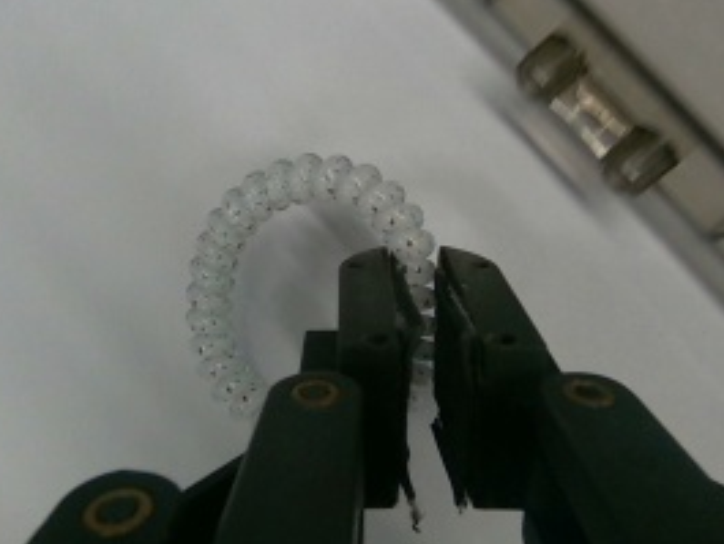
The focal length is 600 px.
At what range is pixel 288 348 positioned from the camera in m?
0.14

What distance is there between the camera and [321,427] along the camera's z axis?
65 millimetres

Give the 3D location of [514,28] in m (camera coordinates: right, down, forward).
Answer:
(0.035, -0.056, 0.135)

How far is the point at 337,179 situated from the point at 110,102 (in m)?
0.08

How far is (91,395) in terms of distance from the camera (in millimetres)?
142

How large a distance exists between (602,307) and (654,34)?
0.205 feet

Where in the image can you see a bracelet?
[312, 173]

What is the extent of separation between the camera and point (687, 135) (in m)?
0.11

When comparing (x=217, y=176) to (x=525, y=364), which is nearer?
(x=525, y=364)

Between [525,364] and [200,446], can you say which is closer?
[525,364]

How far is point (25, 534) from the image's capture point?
142 millimetres

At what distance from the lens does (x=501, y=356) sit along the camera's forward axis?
0.246ft

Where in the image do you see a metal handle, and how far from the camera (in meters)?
(599, 113), 0.116 meters

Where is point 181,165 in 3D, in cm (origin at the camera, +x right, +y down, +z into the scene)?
(-4.3, -2.6, 14.2)

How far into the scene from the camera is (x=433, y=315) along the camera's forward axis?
10.0 centimetres

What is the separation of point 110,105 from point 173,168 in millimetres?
23

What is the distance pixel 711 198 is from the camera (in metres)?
0.12

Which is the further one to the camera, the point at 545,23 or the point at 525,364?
the point at 545,23

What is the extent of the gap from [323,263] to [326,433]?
0.249 feet
